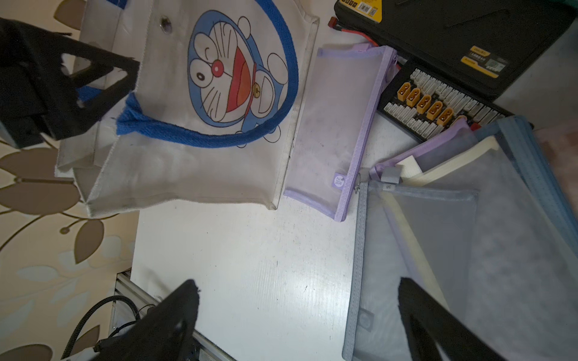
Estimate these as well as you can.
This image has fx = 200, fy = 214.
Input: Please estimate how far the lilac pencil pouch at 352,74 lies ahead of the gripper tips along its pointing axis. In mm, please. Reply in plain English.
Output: The approach depth from the fingertips to the lilac pencil pouch at 352,74 is about 281 mm.
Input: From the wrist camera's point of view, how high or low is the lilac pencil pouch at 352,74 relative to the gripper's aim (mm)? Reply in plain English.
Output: In the end effector frame, the vertical misalignment between the approach axis and the lilac pencil pouch at 352,74 is 81 mm up.
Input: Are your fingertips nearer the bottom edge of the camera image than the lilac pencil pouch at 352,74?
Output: Yes.
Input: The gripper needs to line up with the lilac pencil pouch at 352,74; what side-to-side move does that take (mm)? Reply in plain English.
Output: Laterally, the lilac pencil pouch at 352,74 lies away from the gripper tips by 87 mm right.
